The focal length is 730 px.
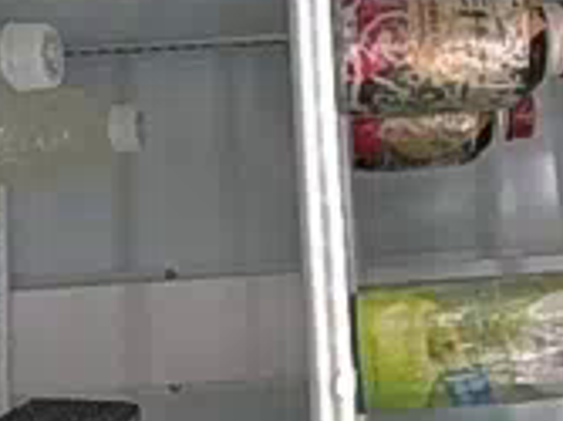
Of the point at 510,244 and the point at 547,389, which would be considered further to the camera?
the point at 510,244

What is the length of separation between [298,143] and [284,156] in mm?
348

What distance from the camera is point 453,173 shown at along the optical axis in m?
0.611

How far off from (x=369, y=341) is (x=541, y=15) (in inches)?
6.63

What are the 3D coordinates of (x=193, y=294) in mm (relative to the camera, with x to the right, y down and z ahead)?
(-68, 68, 618)

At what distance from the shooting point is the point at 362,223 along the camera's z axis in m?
0.612

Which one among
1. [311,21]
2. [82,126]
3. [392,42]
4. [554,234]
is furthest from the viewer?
[554,234]

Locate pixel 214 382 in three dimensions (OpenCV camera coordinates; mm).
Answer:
(-52, 139, 616)

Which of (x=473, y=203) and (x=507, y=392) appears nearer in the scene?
(x=507, y=392)

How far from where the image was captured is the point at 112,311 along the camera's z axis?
62.8cm

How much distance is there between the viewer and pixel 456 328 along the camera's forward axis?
1.030 ft

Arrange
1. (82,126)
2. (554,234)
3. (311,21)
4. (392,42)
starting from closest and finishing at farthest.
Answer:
1. (311,21)
2. (392,42)
3. (82,126)
4. (554,234)

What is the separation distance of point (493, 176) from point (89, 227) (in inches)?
13.40

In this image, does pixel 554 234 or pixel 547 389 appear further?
pixel 554 234

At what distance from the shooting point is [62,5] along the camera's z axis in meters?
0.527

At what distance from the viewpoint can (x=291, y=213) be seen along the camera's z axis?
24.49 inches

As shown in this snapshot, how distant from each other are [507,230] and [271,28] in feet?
0.842

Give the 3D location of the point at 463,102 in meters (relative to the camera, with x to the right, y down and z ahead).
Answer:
(0.086, -0.051, 0.337)

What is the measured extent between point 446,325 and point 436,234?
302mm

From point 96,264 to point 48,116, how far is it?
19.2cm

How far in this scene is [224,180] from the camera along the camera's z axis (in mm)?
631

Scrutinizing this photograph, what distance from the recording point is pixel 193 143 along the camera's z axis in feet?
2.084

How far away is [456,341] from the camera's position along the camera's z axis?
1.025 feet
